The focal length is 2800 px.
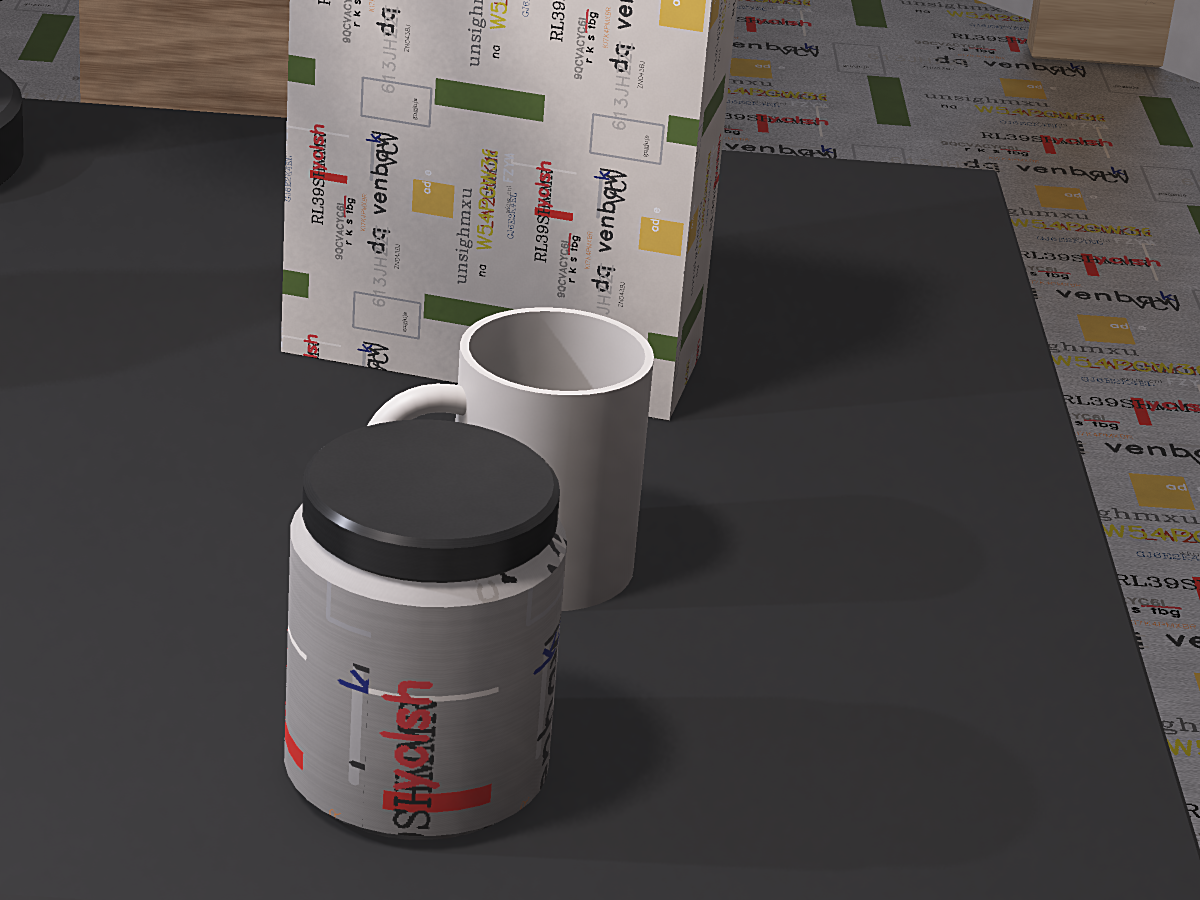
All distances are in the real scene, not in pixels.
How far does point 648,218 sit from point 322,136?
0.437 feet

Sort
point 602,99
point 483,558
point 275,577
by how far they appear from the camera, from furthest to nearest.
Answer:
point 602,99 → point 275,577 → point 483,558

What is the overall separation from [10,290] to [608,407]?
34.2 cm

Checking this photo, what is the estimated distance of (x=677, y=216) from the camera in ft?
3.556

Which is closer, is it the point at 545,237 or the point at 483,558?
the point at 483,558

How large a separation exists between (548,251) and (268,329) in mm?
139

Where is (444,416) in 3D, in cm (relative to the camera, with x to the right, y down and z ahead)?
(-6.2, -1.3, 111.5)

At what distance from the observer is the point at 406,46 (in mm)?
1078

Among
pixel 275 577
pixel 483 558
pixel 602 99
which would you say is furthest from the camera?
pixel 602 99

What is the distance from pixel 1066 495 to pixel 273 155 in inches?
17.37

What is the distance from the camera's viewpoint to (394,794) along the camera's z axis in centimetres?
85.4

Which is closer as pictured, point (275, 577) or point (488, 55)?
point (275, 577)

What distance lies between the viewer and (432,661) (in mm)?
831

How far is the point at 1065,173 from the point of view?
3315 millimetres

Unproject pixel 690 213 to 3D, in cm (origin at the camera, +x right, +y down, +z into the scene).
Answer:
(3.5, -9.1, 108.3)

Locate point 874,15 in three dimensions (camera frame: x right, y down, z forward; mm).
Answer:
(367, -582, 3754)

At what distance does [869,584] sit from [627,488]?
10.4 centimetres

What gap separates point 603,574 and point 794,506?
110 mm

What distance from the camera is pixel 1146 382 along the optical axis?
284.0cm

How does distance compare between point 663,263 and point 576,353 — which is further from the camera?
point 663,263

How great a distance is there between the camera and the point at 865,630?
998mm

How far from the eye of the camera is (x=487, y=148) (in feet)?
3.574

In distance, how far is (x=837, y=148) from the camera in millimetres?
3329
